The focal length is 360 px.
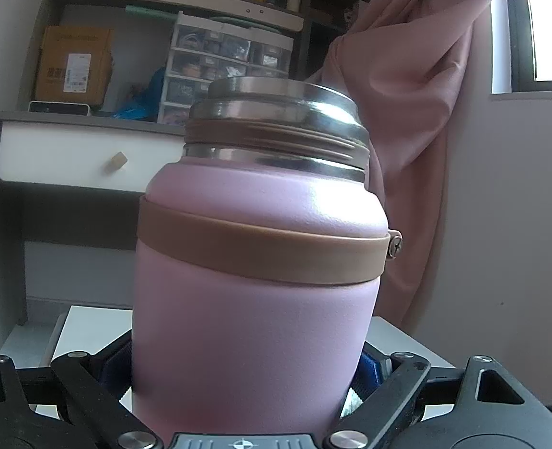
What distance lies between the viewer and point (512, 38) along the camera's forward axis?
2.512ft

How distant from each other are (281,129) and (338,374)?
0.065 meters

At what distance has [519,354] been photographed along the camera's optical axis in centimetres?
64.2

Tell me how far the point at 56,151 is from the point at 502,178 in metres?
1.016

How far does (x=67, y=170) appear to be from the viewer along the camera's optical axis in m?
0.651

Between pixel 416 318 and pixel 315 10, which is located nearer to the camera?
pixel 416 318

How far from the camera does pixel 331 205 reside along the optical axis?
3.17 inches

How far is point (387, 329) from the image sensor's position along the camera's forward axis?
1.542ft

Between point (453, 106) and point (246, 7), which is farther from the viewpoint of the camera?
point (246, 7)

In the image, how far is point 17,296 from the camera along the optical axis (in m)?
1.052

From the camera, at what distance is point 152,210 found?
8.4 centimetres

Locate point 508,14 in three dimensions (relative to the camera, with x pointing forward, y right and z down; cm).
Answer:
(75.9, 70.2, -63.4)

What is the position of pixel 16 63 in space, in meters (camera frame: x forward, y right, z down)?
(1.002, -0.978, -0.648)

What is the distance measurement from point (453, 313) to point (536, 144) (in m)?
0.481

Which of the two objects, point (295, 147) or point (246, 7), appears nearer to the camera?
point (295, 147)

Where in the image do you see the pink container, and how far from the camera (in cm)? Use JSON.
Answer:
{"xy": [258, 301], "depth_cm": 7.8}

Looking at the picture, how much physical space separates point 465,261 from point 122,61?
50.84 inches

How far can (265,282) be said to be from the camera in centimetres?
7.7
